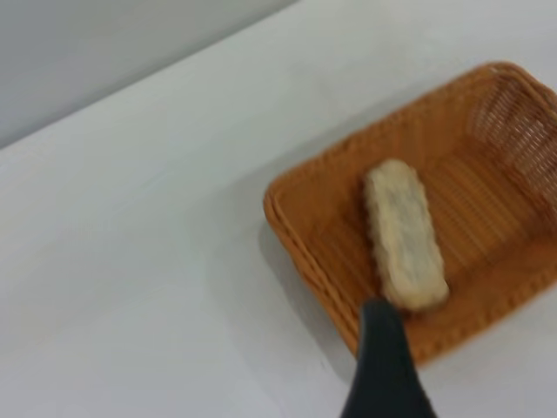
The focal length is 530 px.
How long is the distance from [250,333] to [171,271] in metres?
0.101

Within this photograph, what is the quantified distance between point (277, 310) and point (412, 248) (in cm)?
14.2

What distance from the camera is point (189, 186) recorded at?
1.874 feet

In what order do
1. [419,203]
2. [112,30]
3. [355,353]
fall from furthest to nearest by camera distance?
[112,30], [419,203], [355,353]

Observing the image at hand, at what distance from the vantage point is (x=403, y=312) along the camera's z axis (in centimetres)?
49.2

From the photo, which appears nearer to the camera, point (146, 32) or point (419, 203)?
point (419, 203)

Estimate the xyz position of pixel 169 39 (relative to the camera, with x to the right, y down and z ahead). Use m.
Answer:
(-0.133, -0.203, 0.619)

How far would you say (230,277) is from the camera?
531mm

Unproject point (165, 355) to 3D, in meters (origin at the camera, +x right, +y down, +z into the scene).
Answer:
(-0.111, 0.131, 0.499)

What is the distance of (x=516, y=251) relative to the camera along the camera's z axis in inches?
20.78

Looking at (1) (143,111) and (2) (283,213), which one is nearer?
(2) (283,213)

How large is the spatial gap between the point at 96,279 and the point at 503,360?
1.300 feet

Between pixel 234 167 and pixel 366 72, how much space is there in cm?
20.0

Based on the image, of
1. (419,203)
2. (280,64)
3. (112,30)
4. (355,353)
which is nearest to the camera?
(355,353)

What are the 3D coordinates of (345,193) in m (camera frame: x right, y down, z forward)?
(0.061, -0.021, 0.526)

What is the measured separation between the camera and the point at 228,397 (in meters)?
0.484

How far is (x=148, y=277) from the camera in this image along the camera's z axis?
1.737ft

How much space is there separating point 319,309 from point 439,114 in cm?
22.2

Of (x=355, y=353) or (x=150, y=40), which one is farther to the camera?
(x=150, y=40)

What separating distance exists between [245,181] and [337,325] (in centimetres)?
21.4

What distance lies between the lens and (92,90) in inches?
24.47

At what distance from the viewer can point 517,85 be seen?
0.505 m

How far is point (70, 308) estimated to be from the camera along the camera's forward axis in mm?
516
